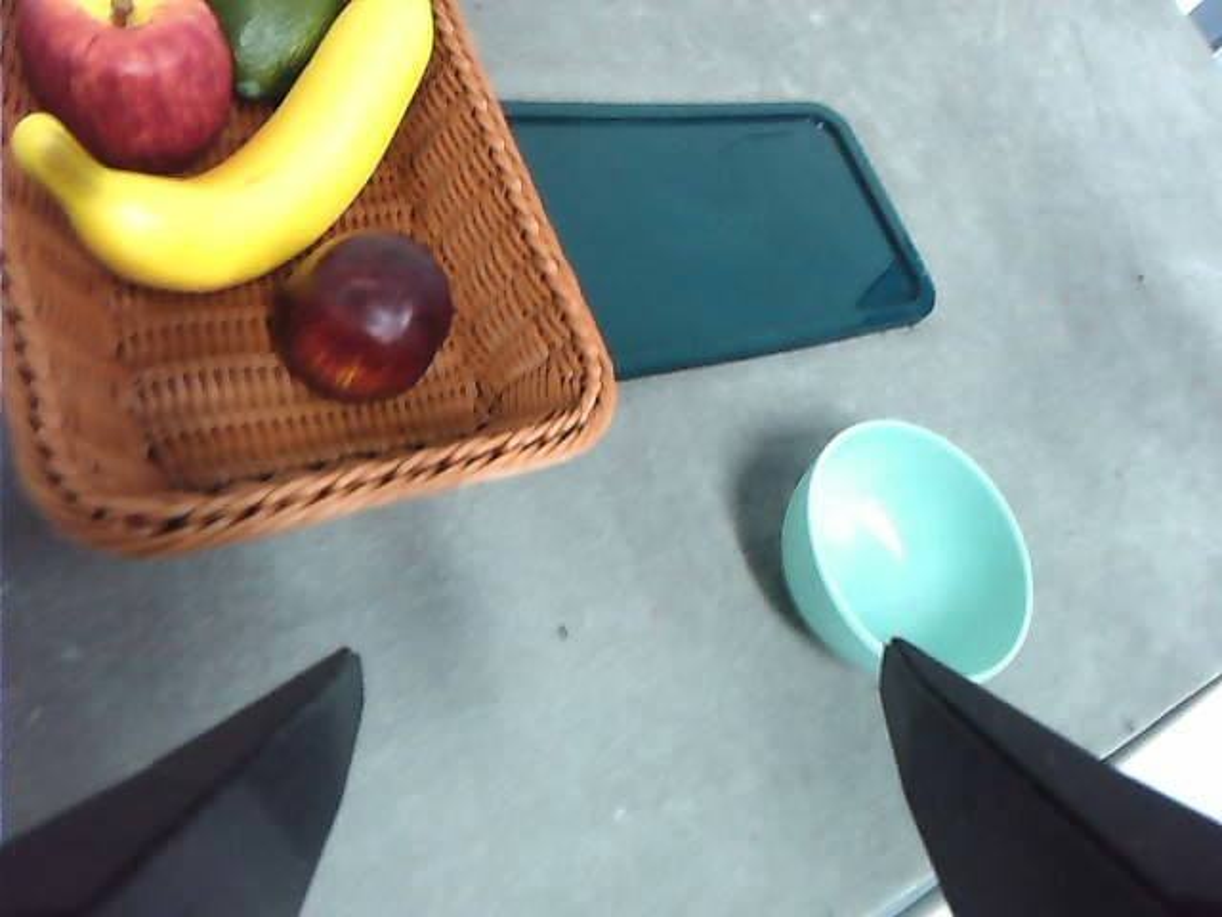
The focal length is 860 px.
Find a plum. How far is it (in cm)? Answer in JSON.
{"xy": [363, 312], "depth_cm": 30.2}
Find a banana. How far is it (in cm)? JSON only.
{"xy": [268, 161], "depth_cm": 32.9}
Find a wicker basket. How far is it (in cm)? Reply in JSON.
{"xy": [526, 411], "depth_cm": 35.1}
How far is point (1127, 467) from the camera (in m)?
0.556
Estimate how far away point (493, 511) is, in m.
0.365
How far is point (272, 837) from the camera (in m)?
0.097
